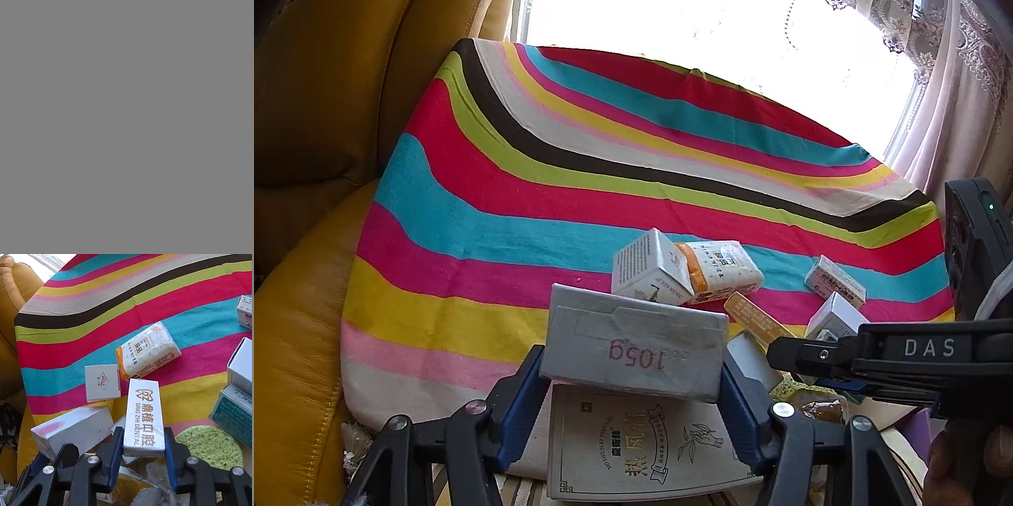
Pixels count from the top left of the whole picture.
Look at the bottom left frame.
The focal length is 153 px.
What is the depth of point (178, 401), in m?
0.16
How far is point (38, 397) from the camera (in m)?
0.29
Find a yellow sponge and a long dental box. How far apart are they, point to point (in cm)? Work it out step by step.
Yellow sponge: pixel (210, 447), depth ≈ 11.9 cm
Long dental box: pixel (144, 418), depth ≈ 12.0 cm
Offset across the image ≈ 6.5 cm
Depth offset = 12.0 - 11.9 = 0.1 cm
Straight-line distance = sqrt(offset across the image^2 + depth offset^2) = sqrt(6.5^2 + 0.1^2) = 6.5 cm
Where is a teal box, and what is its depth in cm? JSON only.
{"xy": [248, 430], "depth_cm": 9.5}
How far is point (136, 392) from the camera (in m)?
0.14
